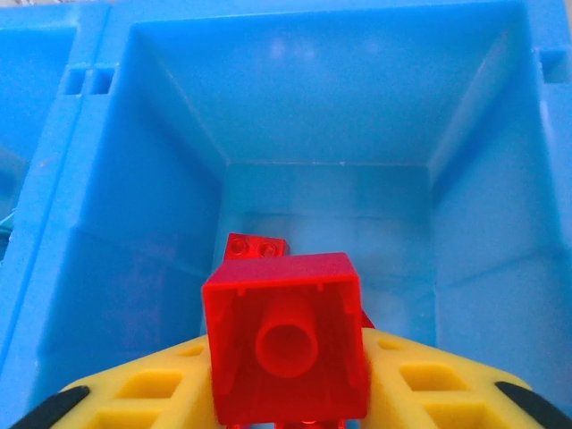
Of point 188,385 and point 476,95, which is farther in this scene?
point 476,95

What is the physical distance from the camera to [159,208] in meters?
0.149

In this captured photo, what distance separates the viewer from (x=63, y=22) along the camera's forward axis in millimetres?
130

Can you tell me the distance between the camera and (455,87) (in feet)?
0.460

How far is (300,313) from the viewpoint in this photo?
71 mm

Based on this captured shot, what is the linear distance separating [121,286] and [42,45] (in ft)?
0.333

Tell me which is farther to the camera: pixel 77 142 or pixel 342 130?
pixel 342 130

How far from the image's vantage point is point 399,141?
0.184 meters

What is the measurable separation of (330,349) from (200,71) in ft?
0.398

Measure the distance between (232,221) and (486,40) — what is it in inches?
5.96

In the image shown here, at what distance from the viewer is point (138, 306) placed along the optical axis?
136mm

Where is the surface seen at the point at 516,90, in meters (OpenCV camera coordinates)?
(0.072, -0.039, 0.108)

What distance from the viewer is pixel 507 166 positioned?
0.113m

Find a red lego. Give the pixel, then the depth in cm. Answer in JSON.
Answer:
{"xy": [286, 344], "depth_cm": 7.6}

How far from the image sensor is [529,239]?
99 millimetres

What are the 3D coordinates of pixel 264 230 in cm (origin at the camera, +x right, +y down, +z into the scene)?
(-1.4, 0.9, 20.7)

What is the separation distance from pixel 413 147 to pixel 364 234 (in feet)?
0.178
